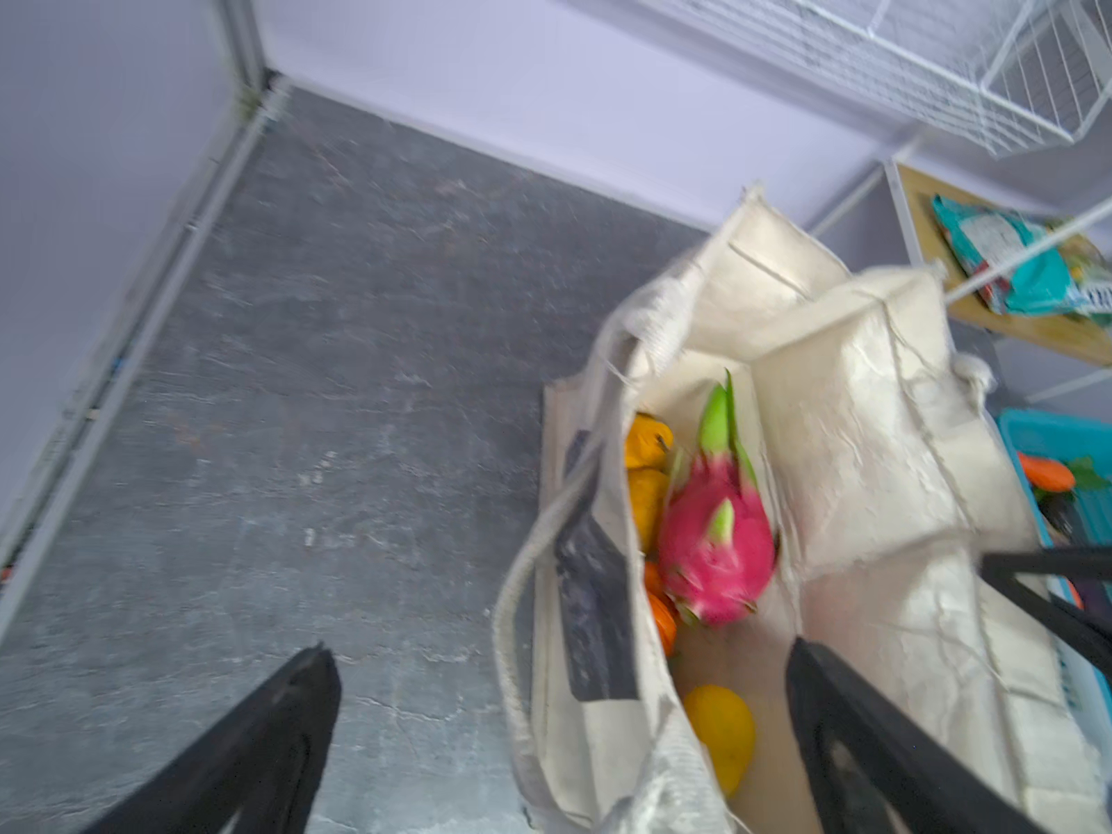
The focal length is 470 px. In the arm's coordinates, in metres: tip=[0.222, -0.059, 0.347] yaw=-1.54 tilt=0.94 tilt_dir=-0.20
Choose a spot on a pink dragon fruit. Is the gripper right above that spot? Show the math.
Pink dragon fruit: pixel (714, 545)
Going straight down, the gripper lands at: (426, 655)
Error right in the image ≈ 0.188 m
Error up in the image ≈ 0.067 m
Image right, in the arm's axes = (cos(yaw), sin(yaw)) = (cos(-1.54), sin(-1.54)) = (0.031, -1.000)
Image up, in the arm's axes = (-sin(yaw), cos(yaw)) = (1.000, 0.031)
Move = error right × image right + error up × image up = 0.188 × (0.031, -1.000) + 0.067 × (1.000, 0.031) = (0.073, -0.186) m
Target = tip + move = (0.222, -0.059) + (0.073, -0.186) = (0.295, -0.245) m
Length of the move = √(0.073² + (-0.186)²) = 0.200 m
Lined up (within 0.02 m)? 0.200 ≥ 0.02, so no
